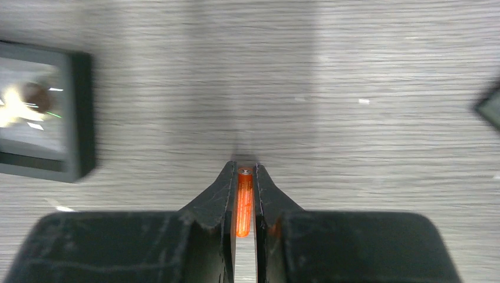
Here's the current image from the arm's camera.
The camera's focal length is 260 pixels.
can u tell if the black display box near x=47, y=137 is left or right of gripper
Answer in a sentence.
To reach the black display box near x=47, y=137, the hand has to go left.
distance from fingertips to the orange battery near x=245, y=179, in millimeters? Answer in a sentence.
The orange battery near x=245, y=179 sits 25 millimeters from the gripper's fingertips.
